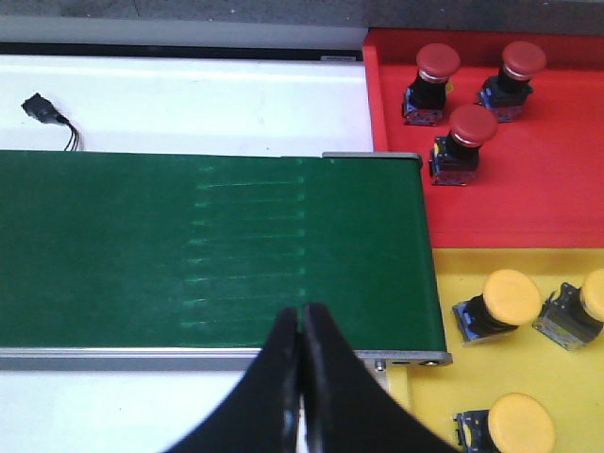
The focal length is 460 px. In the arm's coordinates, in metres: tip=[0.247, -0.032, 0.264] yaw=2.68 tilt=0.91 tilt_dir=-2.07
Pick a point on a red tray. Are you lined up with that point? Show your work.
Red tray: at (535, 195)
Where the gripper would land if it went straight down: (293, 445)
Offset right in the image ~ 0.223 m
Offset up in the image ~ 0.205 m
Image right, in the arm's axes = (cos(yaw), sin(yaw)) = (cos(2.68), sin(2.68)) = (-0.895, 0.445)
Image up, in the arm's axes = (-sin(yaw), cos(yaw)) = (-0.445, -0.895)
Move = offset right * image right + offset up * image up = 0.223 * (-0.895, 0.445) + 0.205 * (-0.445, -0.895) = (-0.291, -0.084) m
Target = tip + move = (0.247, -0.032) + (-0.291, -0.084) = (-0.044, -0.116) m
Distance to move = sqrt((-0.291)**2 + (-0.084)**2) = 0.303 m
Lined up (within 0.02 m)? 0.303 >= 0.02, so no
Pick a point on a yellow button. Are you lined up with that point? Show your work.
Yellow button: at (521, 425)
Where the gripper would land if it went straight down: (293, 445)
Offset right in the image ~ 0.130 m
Offset up in the image ~ 0.003 m
Image right, in the arm's axes = (cos(yaw), sin(yaw)) = (cos(2.68), sin(2.68)) = (-0.895, 0.445)
Image up, in the arm's axes = (-sin(yaw), cos(yaw)) = (-0.445, -0.895)
Move = offset right * image right + offset up * image up = 0.130 * (-0.895, 0.445) + 0.003 * (-0.445, -0.895) = (-0.118, 0.055) m
Target = tip + move = (0.247, -0.032) + (-0.118, 0.055) = (0.129, 0.023) m
Distance to move = sqrt((-0.118)**2 + 0.055**2) = 0.130 m
Lined up (within 0.02 m)? 0.130 >= 0.02, so no
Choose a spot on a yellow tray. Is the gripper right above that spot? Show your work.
Yellow tray: at (527, 363)
Where the gripper would land if it went straight down: (293, 445)
Offset right in the image ~ 0.180 m
Offset up in the image ~ 0.056 m
Image right, in the arm's axes = (cos(yaw), sin(yaw)) = (cos(2.68), sin(2.68)) = (-0.895, 0.445)
Image up, in the arm's axes = (-sin(yaw), cos(yaw)) = (-0.445, -0.895)
Move = offset right * image right + offset up * image up = 0.180 * (-0.895, 0.445) + 0.056 * (-0.445, -0.895) = (-0.186, 0.030) m
Target = tip + move = (0.247, -0.032) + (-0.186, 0.030) = (0.061, -0.002) m
Distance to move = sqrt((-0.186)**2 + 0.030**2) = 0.188 m
Lined up (within 0.02 m)? 0.188 >= 0.02, so no
